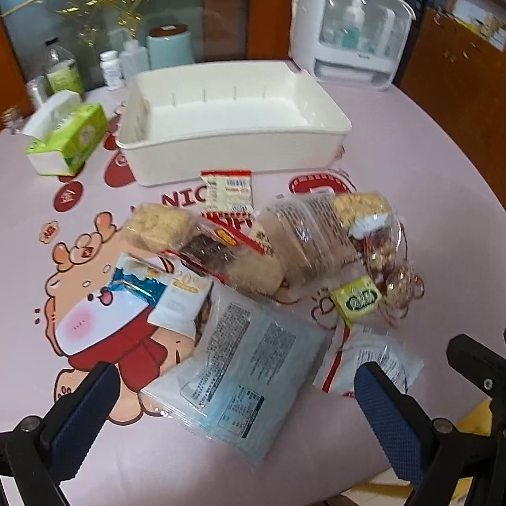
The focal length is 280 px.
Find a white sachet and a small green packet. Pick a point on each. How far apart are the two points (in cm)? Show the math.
White sachet: pixel (181, 304), depth: about 29.4 cm
Small green packet: pixel (358, 299), depth: about 30.3 cm
Gap in the image plane: about 19.8 cm
Depth gap = 30.3 - 29.4 = 0.9 cm
Straight-line distance = sqrt(gap in the image plane^2 + depth gap^2) = sqrt(19.8^2 + 0.9^2) = 19.8 cm
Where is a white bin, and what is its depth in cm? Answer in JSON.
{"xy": [236, 152], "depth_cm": 34.5}
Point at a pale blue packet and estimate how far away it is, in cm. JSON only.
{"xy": [236, 378], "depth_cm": 25.2}
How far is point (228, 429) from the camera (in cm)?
23.2
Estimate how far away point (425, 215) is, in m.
0.385
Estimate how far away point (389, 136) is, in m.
0.470
